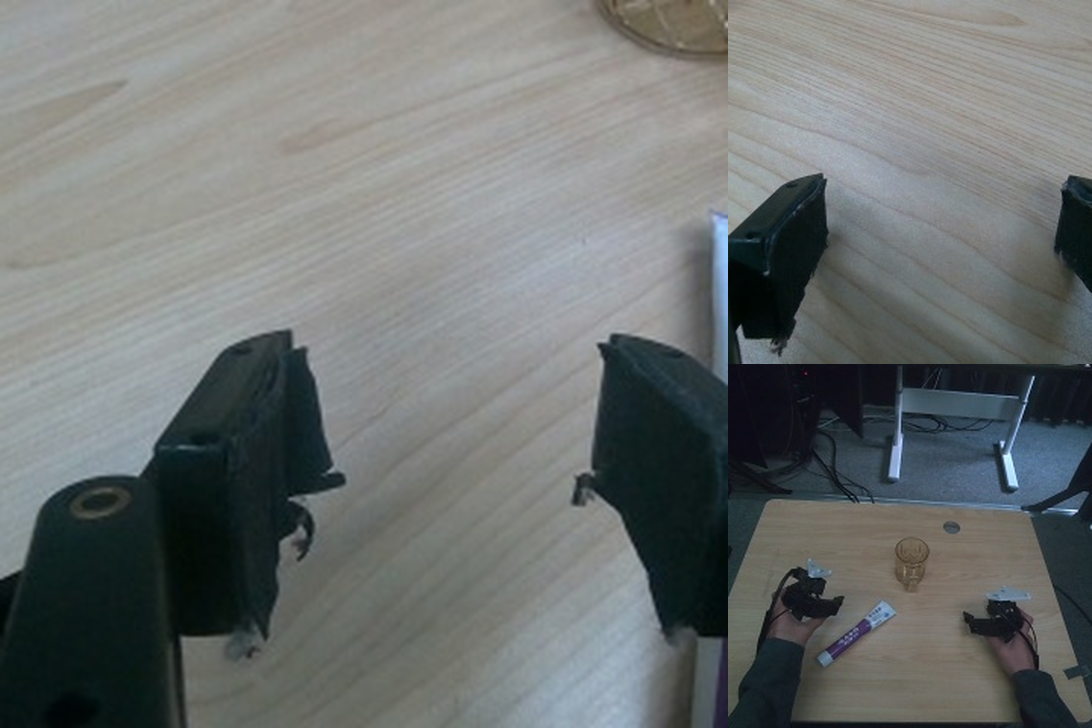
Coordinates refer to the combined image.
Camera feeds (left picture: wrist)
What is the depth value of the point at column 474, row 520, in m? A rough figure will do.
0.16 m
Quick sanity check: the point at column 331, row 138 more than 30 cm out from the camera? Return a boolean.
false
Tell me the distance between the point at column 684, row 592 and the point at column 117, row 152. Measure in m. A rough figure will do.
0.20 m
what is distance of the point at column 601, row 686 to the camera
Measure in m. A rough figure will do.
0.15 m
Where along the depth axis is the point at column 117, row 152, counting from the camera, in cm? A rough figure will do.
21 cm
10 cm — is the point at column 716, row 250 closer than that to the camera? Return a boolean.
false
